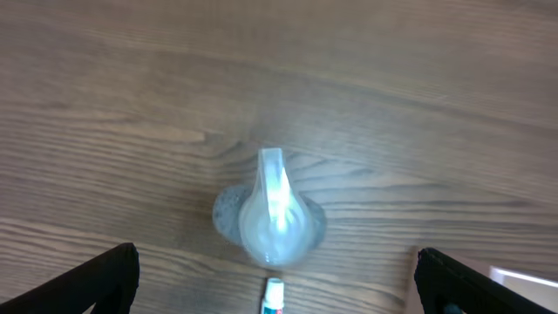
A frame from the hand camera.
| the tube at (274,297) lateral position vs fingertips | 0.5 cm to the left |
| the tube at (274,297) approach depth from the fingertips | 11.1 cm |
| gripper-frame vertical shift to the tube at (274,297) | 16.4 cm down |
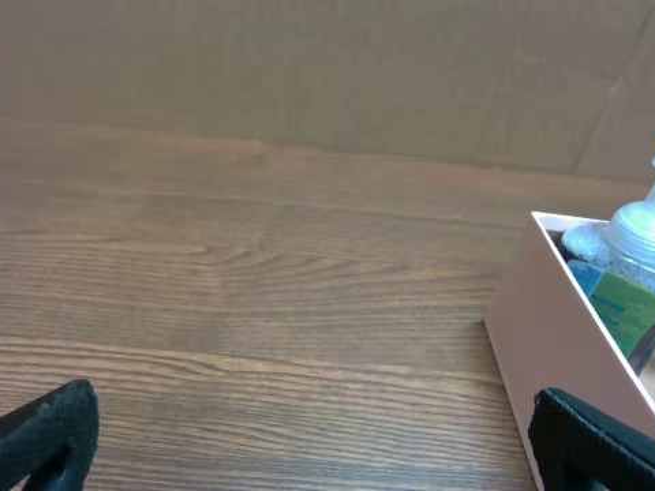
| the bottle at (651,253) lateral position vs fingertips | 18.9 cm to the right |
| the bottle at (651,253) approach depth from the fingertips | 15.1 cm |
